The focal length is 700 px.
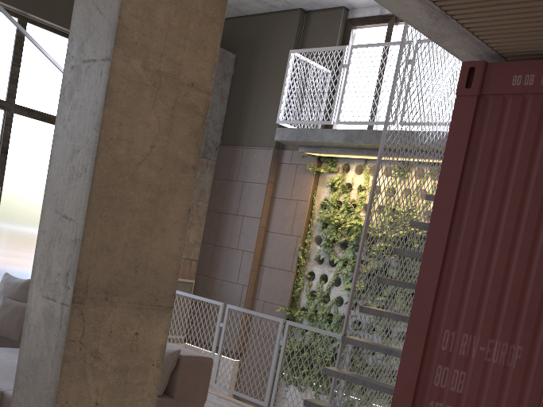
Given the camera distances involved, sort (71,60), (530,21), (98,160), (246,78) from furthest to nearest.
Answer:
(246,78) → (530,21) → (71,60) → (98,160)

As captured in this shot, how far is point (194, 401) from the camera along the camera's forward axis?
5.10 metres

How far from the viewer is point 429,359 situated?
4867mm

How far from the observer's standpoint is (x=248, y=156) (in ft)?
34.8

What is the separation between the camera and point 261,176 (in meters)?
10.4

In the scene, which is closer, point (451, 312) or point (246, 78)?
point (451, 312)

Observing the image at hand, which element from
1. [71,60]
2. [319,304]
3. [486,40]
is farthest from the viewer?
[319,304]

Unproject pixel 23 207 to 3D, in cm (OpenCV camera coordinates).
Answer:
(-368, 6, 1031)

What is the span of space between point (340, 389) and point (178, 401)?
194 centimetres

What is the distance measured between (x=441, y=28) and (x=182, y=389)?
3023mm

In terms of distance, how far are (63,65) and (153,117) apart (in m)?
8.36

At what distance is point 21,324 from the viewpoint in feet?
20.3

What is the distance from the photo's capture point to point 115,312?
2.83m

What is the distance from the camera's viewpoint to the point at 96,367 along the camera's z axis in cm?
278

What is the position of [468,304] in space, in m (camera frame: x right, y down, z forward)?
(1.34, 0.68, 4.76)

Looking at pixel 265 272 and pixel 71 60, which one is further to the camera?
pixel 265 272

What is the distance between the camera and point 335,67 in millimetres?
10086

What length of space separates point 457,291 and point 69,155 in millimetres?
3002

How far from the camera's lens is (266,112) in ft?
34.6

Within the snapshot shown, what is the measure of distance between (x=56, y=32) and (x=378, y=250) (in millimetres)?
5657

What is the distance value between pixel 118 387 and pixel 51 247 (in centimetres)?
65

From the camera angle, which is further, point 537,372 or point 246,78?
point 246,78

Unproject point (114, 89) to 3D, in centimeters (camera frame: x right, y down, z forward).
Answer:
(-61, -43, 276)
